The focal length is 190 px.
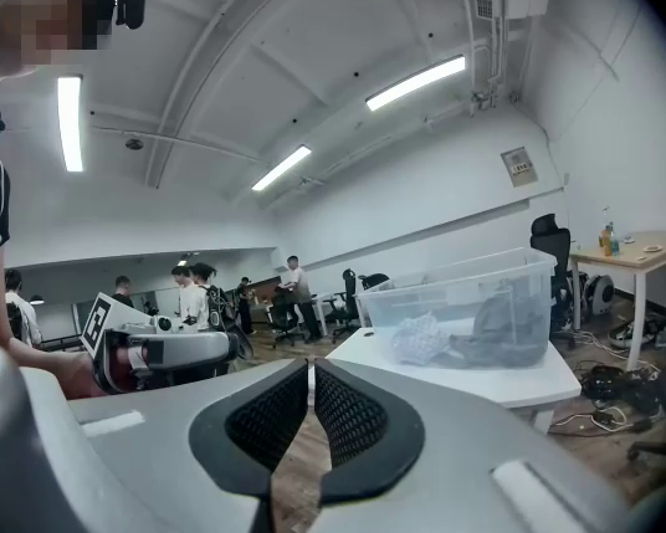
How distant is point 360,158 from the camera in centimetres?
337.6

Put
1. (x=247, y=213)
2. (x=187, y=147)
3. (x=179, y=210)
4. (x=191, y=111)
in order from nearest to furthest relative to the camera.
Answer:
(x=191, y=111), (x=187, y=147), (x=179, y=210), (x=247, y=213)

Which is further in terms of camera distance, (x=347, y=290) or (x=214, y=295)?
(x=347, y=290)

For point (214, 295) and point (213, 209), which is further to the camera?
point (213, 209)

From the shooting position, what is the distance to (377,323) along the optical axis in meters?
0.69

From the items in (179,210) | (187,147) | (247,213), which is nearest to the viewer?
(187,147)

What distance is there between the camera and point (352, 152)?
302.1 cm

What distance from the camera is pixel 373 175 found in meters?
3.33

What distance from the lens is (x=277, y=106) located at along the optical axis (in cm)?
200.5

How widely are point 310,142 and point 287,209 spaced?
2.16m

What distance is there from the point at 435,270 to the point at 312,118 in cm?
270.9

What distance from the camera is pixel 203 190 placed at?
3.16 meters

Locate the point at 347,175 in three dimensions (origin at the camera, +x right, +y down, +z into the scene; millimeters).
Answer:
(318, -1833, 3597)

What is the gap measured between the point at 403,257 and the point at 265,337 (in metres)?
3.53

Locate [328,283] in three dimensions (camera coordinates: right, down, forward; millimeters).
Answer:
(-96, 399, 4269)

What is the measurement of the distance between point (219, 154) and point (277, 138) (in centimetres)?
100.8

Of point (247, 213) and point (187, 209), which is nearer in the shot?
point (187, 209)

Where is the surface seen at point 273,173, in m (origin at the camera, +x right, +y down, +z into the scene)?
(-0.875, -1.432, 2.587)

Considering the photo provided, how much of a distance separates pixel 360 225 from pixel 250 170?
2409 millimetres

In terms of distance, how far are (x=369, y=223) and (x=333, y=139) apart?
163.5 cm

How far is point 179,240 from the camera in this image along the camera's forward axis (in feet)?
8.76

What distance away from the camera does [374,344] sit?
0.91 metres

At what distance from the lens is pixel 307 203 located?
4.19 metres
